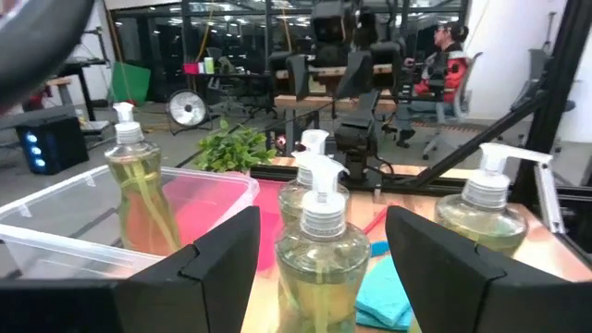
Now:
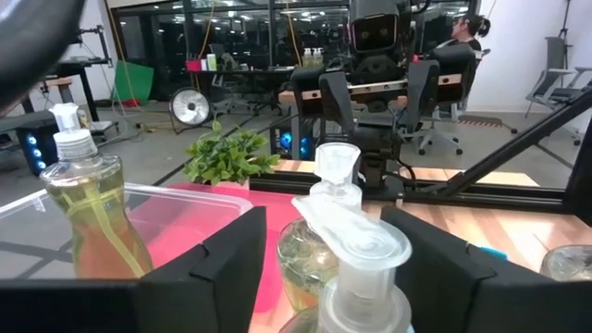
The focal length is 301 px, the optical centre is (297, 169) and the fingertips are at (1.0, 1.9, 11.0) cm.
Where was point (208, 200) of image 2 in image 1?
[223, 178]
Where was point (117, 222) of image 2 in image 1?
[155, 194]
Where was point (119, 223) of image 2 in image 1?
[156, 194]
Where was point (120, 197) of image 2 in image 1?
[157, 174]
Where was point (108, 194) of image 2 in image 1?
[149, 171]
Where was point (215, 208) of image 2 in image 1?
[229, 184]
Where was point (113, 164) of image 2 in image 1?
[154, 148]
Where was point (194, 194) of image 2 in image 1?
[212, 174]
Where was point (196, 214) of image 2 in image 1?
[213, 189]
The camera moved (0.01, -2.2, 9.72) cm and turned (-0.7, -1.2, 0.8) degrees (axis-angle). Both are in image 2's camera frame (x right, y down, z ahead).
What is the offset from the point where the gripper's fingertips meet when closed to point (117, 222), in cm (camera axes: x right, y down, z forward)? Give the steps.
Match in image 1: (155, 194)
Lens distortion: small
Without the rotation = (155, 194) rotated by (0.7, 1.2, -0.8) degrees = (163, 192)
Disparity in x = 163 - 117 = 46 px
Pixels from centre = 163 - 297 = -134 px
Depth = (focal length * move right - pixels from centre * move ahead) / disparity = (301 * 0.01 - (-134) * 9.72) / 46 = (3.01 - (-1302.48)) / 46 = 1305.49 / 46 = 28.4 cm
Right of the camera ≈ -17.3 cm
Down from the camera ≈ 5.1 cm
Offset = (right, down, depth) - fingertips = (-17.3, 5.1, 28.4) - (1.0, 1.9, 11.0) = (-18.3, 3.2, 17.4) cm
Between the fingers? no
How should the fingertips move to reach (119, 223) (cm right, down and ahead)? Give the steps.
Match in image 1: (156, 194)
Lens distortion: small
Without the rotation = (156, 194) rotated by (0.7, 1.2, -0.8) degrees = (164, 192)
Disparity in x = 164 - 119 = 45 px
Pixels from centre = 164 - 297 = -133 px
Depth = (focal length * move right - pixels from centre * move ahead) / disparity = (301 * 0.01 - (-133) * 9.72) / 45 = (3.01 - (-1292.76)) / 45 = 1295.77 / 45 = 28.8 cm
Right of the camera ≈ -17.3 cm
Down from the camera ≈ 5.2 cm
Offset = (right, down, depth) - fingertips = (-17.3, 5.2, 28.8) - (1.0, 1.9, 11.0) = (-18.3, 3.3, 17.8) cm
Between the fingers? no
